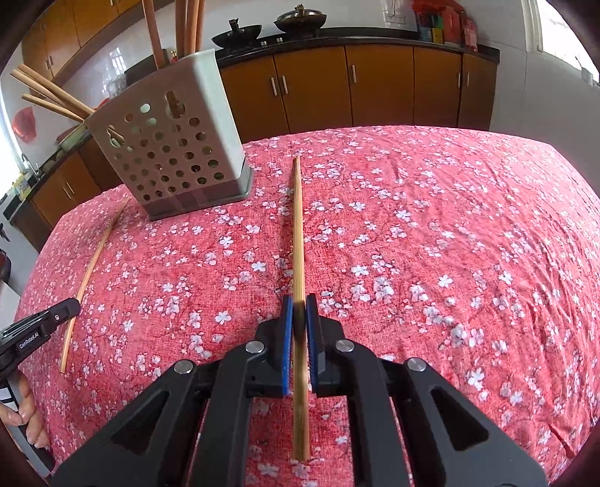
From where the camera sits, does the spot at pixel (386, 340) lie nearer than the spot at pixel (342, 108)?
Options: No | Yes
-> Yes
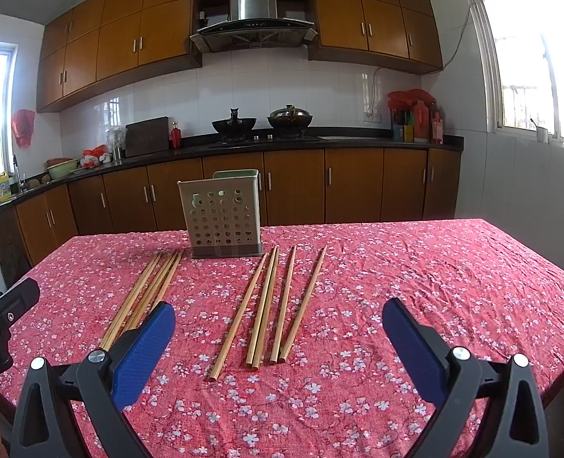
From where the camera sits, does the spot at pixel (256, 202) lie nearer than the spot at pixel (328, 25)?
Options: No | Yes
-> Yes
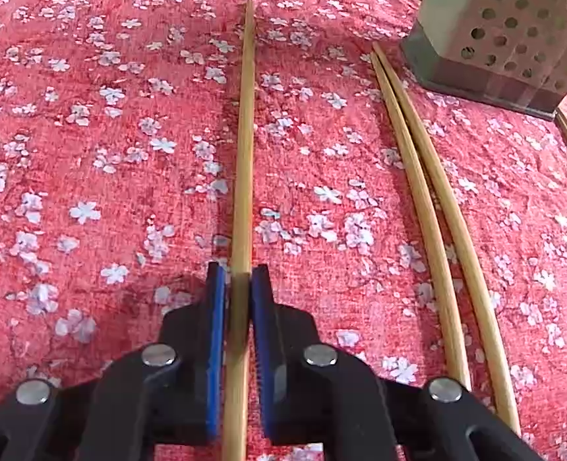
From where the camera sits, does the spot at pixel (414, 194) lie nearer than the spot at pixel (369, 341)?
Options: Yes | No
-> No
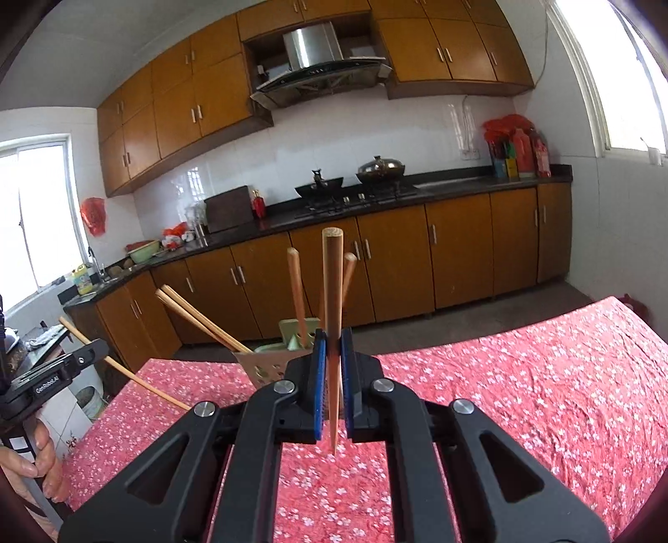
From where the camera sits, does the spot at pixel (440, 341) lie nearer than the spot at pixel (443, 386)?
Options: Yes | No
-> No
